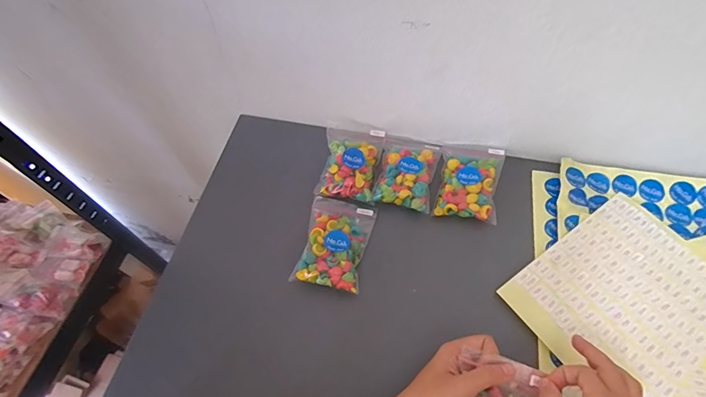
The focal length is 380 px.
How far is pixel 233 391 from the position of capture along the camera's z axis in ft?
1.335

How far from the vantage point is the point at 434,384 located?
324 mm

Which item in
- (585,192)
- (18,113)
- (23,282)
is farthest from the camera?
(18,113)

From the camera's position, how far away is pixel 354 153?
0.487m

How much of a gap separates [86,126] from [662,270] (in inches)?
39.10

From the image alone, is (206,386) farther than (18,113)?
No

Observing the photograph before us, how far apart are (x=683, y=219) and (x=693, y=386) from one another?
191 millimetres

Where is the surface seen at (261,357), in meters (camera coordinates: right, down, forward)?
(-0.102, 0.176, 0.422)

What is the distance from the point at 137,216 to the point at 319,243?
2.910 feet

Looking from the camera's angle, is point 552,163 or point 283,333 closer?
point 283,333

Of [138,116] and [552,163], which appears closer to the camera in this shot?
[552,163]

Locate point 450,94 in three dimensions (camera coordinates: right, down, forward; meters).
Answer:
(0.114, -0.121, 0.443)

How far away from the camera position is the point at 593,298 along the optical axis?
39.9cm

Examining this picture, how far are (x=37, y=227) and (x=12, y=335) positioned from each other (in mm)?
200

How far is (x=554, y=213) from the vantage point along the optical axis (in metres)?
0.461

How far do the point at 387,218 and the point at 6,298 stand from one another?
62.6 cm

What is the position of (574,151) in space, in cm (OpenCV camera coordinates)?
(27.3, -5.8, 46.8)

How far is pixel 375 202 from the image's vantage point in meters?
0.464

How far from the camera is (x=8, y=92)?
0.644 meters

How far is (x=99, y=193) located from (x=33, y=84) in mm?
398

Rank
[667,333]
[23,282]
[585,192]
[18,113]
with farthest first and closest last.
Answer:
1. [18,113]
2. [23,282]
3. [585,192]
4. [667,333]

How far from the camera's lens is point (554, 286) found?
407 mm

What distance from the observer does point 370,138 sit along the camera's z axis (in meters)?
0.512
